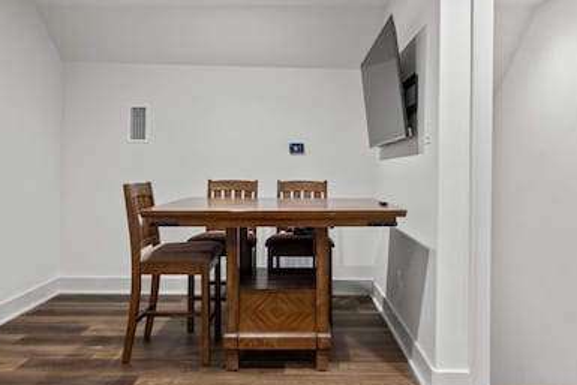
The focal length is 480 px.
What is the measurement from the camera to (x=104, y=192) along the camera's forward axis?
4361mm

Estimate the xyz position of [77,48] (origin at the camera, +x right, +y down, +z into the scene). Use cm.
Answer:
(-185, -127, 416)

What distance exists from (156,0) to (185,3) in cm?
22

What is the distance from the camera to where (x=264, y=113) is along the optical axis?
4.37 meters

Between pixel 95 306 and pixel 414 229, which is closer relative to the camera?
pixel 414 229

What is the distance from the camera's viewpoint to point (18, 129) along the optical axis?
11.8ft

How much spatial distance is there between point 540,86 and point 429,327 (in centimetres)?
203

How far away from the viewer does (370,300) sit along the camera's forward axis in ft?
13.7

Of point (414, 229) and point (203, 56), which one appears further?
point (203, 56)

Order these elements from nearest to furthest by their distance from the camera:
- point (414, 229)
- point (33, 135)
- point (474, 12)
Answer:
1. point (474, 12)
2. point (414, 229)
3. point (33, 135)

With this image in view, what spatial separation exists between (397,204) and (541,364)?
5.36 ft

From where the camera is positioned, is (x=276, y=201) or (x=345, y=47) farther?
(x=345, y=47)

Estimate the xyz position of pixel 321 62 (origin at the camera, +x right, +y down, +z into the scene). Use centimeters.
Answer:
(30, -118, 427)

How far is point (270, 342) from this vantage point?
2.65 meters

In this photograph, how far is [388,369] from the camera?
106 inches

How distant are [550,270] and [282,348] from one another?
81.8 inches

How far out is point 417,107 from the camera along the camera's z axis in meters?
2.70

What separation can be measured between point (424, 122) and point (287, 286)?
3.83ft

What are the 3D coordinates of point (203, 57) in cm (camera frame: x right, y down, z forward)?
(-76, -121, 424)

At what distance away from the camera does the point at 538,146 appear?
3432 millimetres

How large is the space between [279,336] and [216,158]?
2.13 metres

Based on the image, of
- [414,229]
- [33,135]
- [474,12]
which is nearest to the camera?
[474,12]

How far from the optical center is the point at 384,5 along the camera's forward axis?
3706 mm
